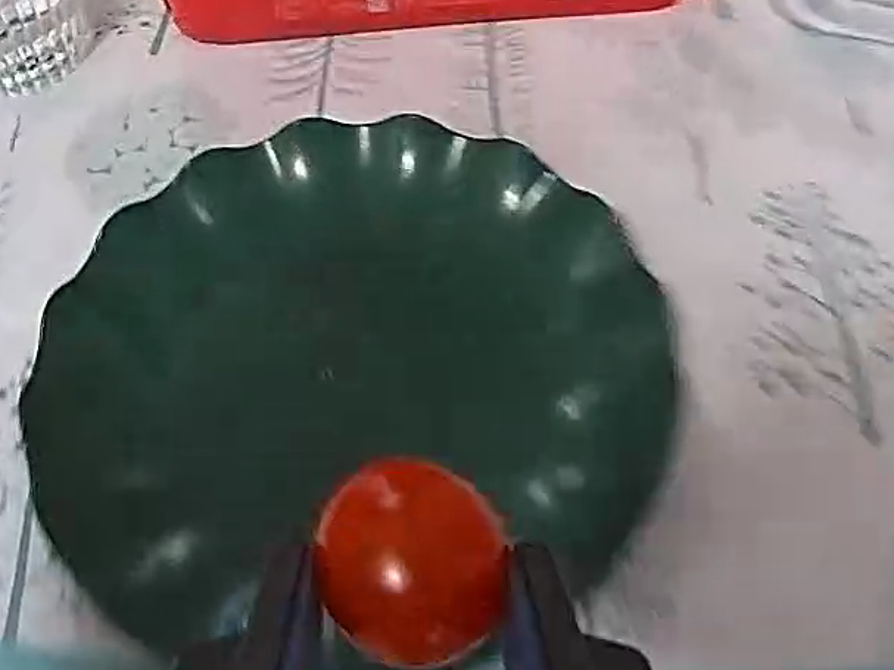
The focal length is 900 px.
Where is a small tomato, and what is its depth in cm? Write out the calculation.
Position in the image: (414, 566)
Opposite edges: (399, 669), (420, 461)
Size in pixels = sqrt((420 - 399)^2 + (669 - 461)^2) = 209 px
Physical size ≈ 2.8 cm
Depth = focal length * physical size / size in pixels = 900 * 2.8 / 209 = 12.1 cm
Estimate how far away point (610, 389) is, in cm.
31.7
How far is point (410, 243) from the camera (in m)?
0.37
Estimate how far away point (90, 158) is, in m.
0.43
